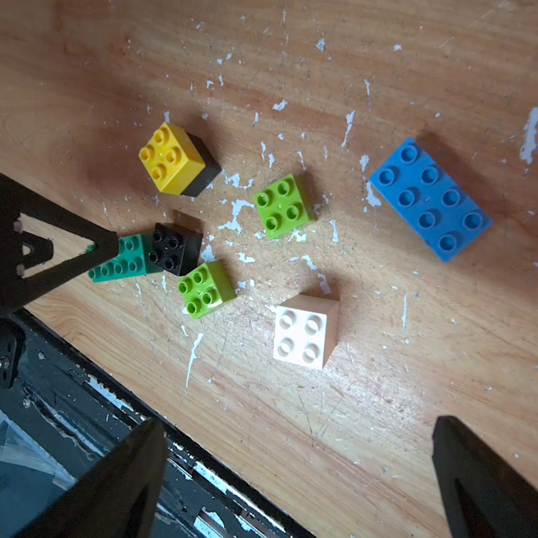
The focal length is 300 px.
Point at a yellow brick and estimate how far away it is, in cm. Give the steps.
Position in the image: (171, 159)
Edge pixels: (149, 172), (193, 145)
Apparent size = √((193 - 149)² + (172 - 145)²) = 52 px
Physical size ≈ 3.5 cm
Depth = focal length · physical size / apparent size = 300 · 3.5 / 52 = 20.2 cm
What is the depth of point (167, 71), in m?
0.246
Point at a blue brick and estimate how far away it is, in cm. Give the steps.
Position in the image: (422, 193)
Edge pixels: (389, 158), (469, 243)
Apparent size = √((469 - 389)² + (243 - 158)²) = 117 px
Physical size ≈ 6.3 cm
Depth = focal length · physical size / apparent size = 300 · 6.3 / 117 = 16.2 cm
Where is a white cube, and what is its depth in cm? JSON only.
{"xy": [305, 318], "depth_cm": 18.1}
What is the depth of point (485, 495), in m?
0.071
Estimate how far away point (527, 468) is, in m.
0.180
